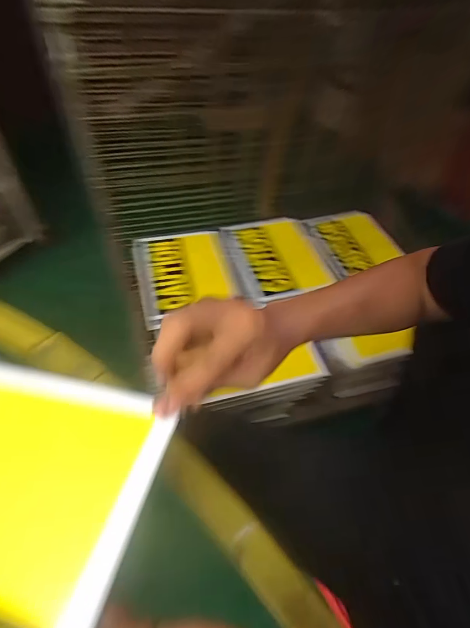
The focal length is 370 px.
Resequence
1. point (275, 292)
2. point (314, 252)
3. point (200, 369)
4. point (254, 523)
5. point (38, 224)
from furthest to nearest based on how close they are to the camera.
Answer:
point (38, 224), point (314, 252), point (275, 292), point (254, 523), point (200, 369)

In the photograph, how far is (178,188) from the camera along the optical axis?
1.102 metres

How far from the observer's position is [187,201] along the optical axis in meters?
1.149

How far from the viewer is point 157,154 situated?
0.978 meters

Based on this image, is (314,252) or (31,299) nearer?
(314,252)

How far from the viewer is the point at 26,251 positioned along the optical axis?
61.13 inches

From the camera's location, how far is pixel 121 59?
72.7 centimetres

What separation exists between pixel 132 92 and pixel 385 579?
94.9cm

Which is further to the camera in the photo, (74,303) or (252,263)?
(74,303)

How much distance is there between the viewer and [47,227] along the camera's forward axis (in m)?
1.580

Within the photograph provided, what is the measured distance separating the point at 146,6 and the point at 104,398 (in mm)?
736

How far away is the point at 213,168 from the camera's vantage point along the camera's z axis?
1.082m

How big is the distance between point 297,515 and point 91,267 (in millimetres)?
1531

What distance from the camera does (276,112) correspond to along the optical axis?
976 millimetres

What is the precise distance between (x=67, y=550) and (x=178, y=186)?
1030 millimetres

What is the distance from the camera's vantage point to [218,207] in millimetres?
1192

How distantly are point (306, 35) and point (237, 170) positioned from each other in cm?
38.1

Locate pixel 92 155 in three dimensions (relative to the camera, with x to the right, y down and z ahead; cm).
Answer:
(-35.3, -39.2, 91.6)

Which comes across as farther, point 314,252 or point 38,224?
point 38,224

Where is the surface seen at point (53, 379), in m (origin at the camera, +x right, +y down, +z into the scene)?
(-0.137, 0.049, 0.279)

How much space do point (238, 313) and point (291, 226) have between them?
1.082 metres

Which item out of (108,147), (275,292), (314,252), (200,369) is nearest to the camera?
(200,369)

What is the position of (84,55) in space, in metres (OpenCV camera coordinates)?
(-0.284, -0.487, 0.697)
